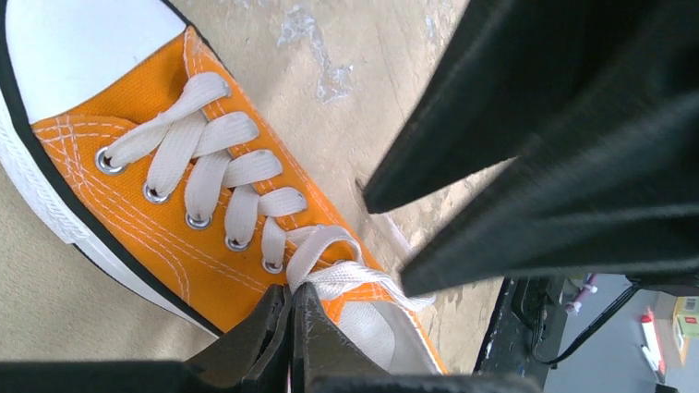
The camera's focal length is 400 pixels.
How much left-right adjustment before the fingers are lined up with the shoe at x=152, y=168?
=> left: 0.046 meters
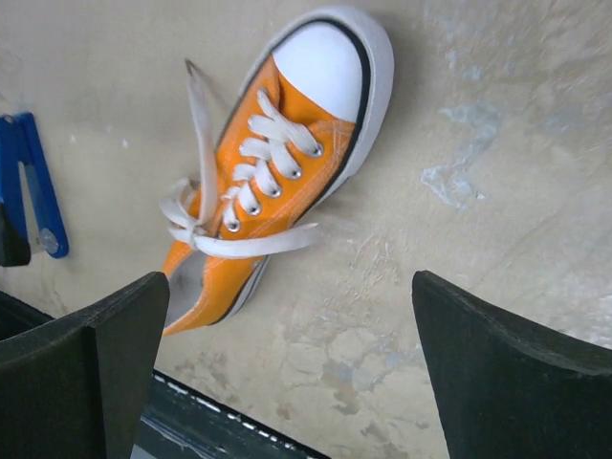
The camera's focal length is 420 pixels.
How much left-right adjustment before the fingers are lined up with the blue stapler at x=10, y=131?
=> left: 0.269 meters
